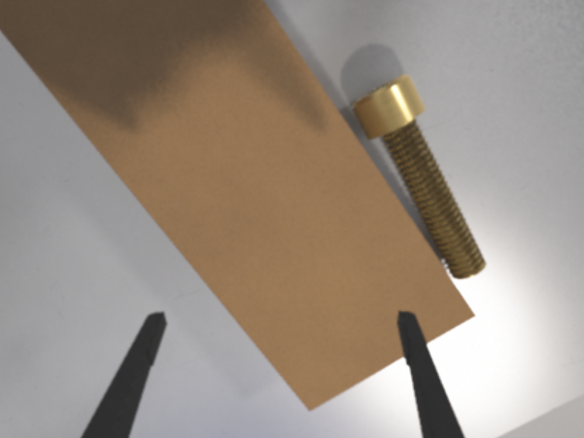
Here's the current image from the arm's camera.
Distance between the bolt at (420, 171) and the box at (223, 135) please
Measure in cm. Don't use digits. Ten centimetres.
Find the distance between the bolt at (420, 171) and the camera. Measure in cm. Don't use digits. Twenty-three centimetres.
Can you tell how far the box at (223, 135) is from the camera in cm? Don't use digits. Twenty-one centimetres.
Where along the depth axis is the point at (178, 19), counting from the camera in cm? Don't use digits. Nineteen centimetres.
